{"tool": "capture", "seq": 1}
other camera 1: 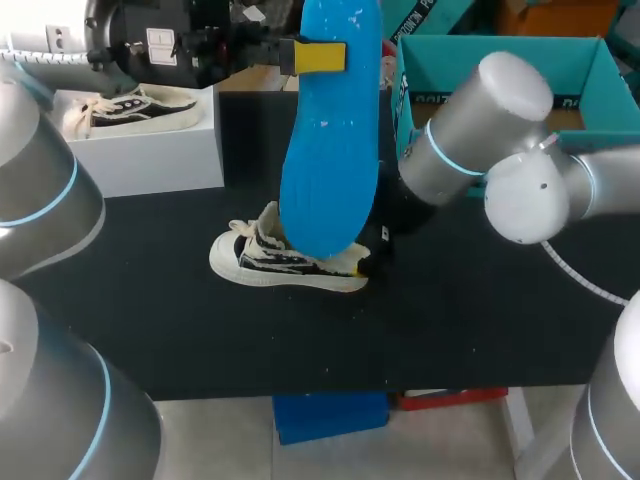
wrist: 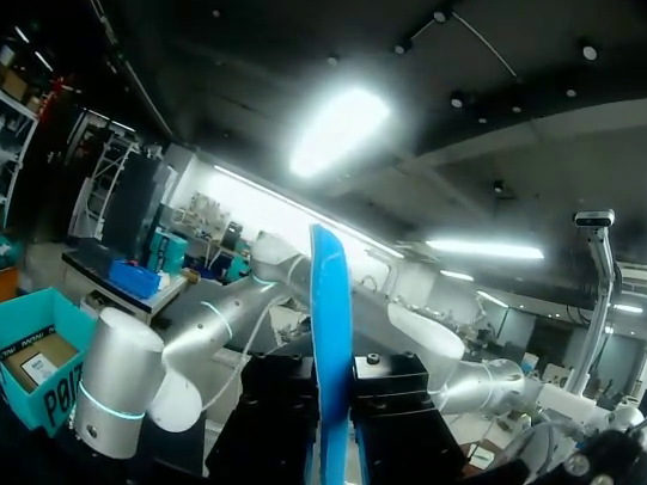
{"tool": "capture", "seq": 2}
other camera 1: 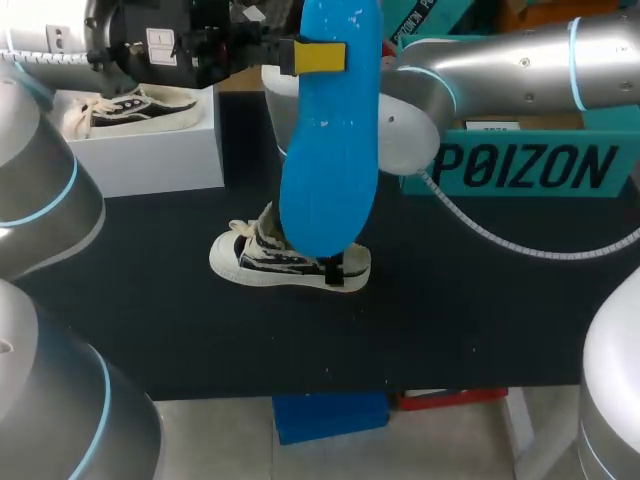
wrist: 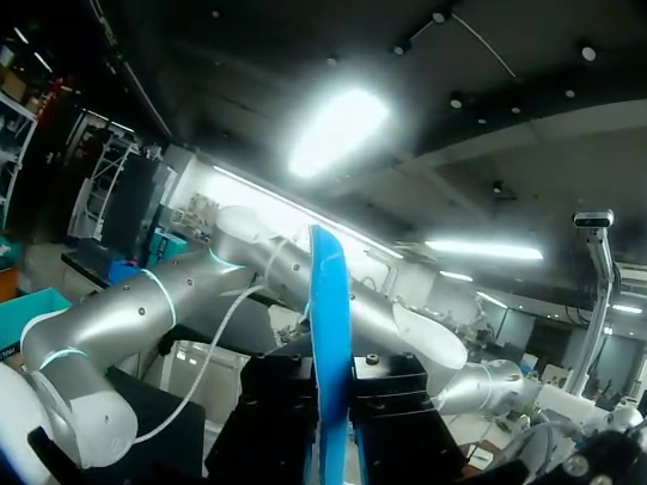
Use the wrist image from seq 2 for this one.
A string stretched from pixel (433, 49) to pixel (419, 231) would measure 3.91 metres.
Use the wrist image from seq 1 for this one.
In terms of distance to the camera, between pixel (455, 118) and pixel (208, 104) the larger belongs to pixel (208, 104).
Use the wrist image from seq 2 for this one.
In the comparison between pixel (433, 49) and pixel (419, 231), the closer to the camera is pixel (433, 49).
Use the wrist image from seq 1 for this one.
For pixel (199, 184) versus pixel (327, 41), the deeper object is pixel (199, 184).
